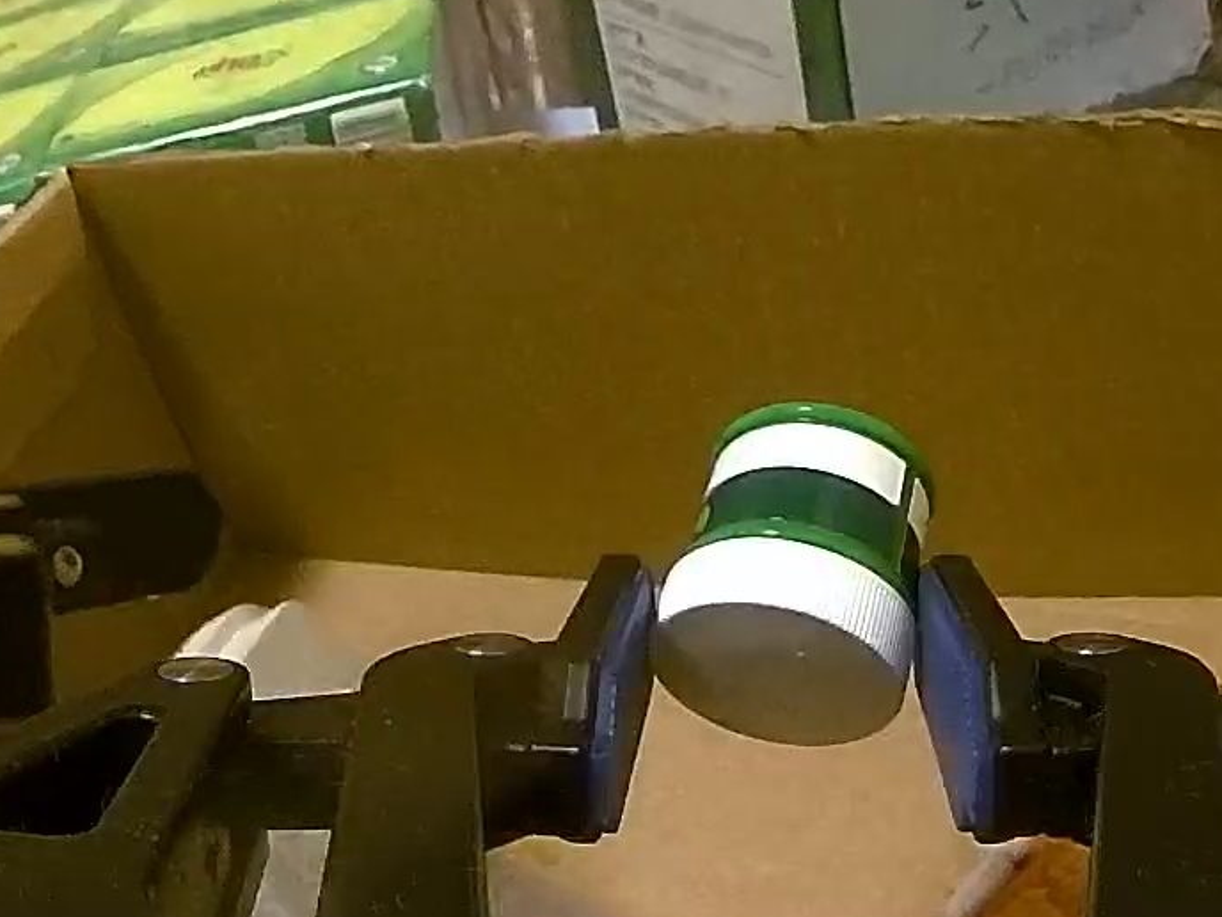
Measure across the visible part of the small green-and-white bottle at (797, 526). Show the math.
Physical size ≈ 3.8 cm
Edge pixels: (774, 740), (811, 404)
Size in the image = √((811 - 774)² + (740 - 404)²) = 338 px
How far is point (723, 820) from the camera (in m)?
0.270
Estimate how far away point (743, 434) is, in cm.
15.1
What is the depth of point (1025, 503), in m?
0.291
